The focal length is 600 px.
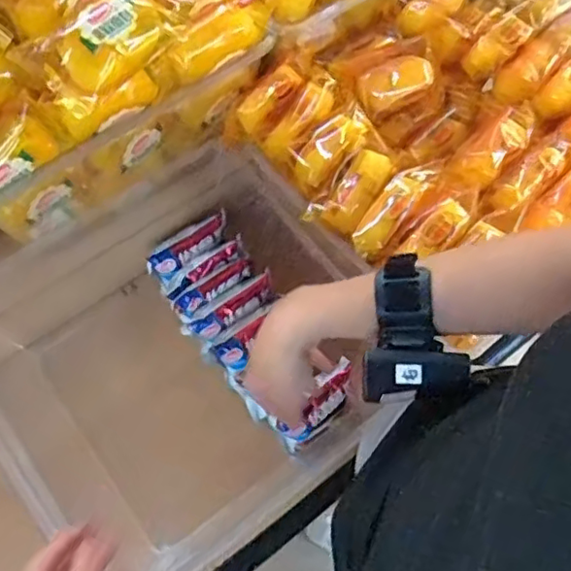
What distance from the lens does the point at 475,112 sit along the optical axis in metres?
0.598

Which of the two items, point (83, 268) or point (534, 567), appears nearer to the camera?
point (534, 567)

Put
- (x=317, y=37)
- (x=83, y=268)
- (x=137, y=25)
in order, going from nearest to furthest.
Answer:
(x=137, y=25) < (x=317, y=37) < (x=83, y=268)

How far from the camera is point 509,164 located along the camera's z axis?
20.82 inches

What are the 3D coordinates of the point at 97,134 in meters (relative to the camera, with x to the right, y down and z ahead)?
(-0.144, -0.116, 0.464)

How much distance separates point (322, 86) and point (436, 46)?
0.125 meters

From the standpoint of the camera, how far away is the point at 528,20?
1.960 ft

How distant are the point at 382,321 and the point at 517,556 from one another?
0.172 m

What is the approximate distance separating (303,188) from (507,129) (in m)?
0.187

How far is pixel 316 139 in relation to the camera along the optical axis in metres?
0.532

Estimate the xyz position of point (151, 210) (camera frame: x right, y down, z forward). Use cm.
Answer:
(-13.3, -7.5, 59.7)

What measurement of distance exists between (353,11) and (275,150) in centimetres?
15.9

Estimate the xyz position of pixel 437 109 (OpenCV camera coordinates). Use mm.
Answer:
(150, -174, 595)

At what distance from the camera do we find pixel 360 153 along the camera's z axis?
535mm

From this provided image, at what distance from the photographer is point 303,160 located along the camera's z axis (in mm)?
531

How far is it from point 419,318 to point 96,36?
11.23 inches

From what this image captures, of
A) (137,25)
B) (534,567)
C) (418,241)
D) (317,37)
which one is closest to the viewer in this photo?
(534,567)

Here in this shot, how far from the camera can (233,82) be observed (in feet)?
1.764

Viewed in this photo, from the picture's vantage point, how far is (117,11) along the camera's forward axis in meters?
0.410

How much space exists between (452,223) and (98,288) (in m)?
0.367

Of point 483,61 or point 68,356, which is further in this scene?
point 68,356

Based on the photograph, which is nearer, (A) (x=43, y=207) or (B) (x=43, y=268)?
(A) (x=43, y=207)

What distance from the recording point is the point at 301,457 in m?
0.599
